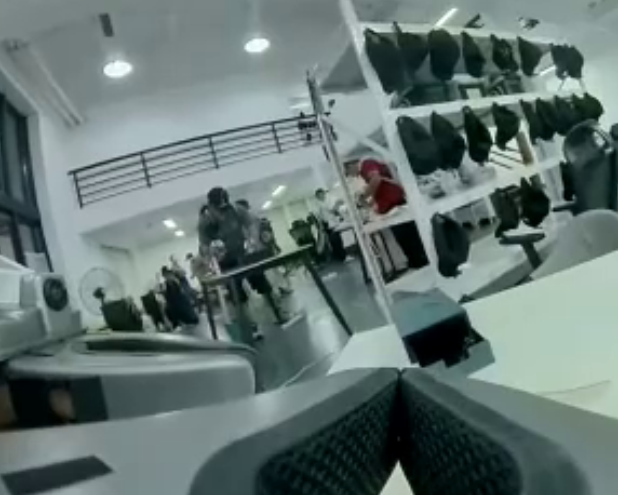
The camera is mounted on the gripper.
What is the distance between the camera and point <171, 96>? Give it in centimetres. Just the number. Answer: 675.3
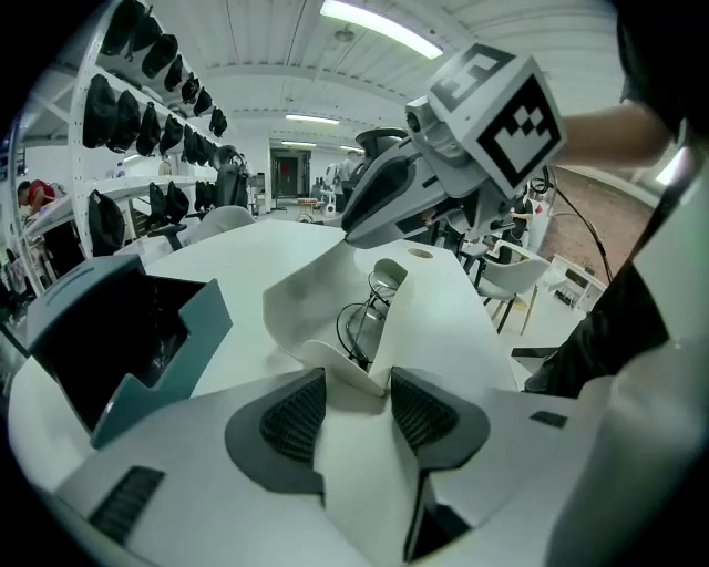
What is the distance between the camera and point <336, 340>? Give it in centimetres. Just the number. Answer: 12.9
